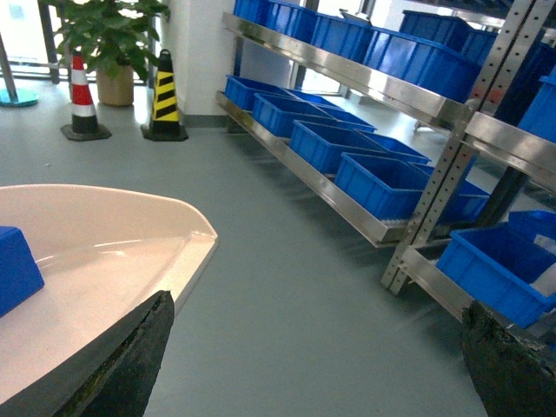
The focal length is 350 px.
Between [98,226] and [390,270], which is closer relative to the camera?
[98,226]

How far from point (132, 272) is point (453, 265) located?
1.312 meters

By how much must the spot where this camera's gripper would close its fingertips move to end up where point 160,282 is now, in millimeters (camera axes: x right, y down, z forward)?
(-92, 22, 131)

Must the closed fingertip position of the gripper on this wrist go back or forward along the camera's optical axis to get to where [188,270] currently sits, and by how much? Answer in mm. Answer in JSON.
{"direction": "forward", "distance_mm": 138}

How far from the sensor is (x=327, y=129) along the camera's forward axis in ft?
6.903

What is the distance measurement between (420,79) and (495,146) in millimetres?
370

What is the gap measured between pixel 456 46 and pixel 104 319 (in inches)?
66.97

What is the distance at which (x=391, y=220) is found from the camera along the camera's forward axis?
1.578m

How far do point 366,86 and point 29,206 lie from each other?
4.721 feet

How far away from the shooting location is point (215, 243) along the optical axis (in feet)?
0.926

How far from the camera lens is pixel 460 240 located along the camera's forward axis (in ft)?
4.169

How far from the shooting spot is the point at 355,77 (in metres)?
1.518

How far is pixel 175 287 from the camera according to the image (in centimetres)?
22.8

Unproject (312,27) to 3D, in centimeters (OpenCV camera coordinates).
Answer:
(15.2, -103.0, 186.7)

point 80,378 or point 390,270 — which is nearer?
point 80,378

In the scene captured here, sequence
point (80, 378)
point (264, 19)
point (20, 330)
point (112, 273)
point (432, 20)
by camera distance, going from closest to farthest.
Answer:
point (80, 378) → point (20, 330) → point (112, 273) → point (432, 20) → point (264, 19)

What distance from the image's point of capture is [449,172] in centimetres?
134.6

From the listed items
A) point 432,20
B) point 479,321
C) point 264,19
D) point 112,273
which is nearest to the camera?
point 479,321

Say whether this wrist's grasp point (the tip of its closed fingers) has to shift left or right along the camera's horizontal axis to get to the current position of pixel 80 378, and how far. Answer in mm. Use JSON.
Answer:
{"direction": "left", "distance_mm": 47}

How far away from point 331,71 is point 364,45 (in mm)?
190

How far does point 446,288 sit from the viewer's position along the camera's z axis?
133.9 centimetres

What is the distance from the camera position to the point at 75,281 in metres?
0.251

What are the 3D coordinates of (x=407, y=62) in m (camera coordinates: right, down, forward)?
(0.475, -0.592, 1.321)

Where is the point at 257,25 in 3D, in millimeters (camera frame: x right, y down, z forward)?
(-170, -1217, 2185)

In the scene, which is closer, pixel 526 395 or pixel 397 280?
pixel 526 395

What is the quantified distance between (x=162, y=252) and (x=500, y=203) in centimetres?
181.8

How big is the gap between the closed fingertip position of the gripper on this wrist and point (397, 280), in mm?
1670
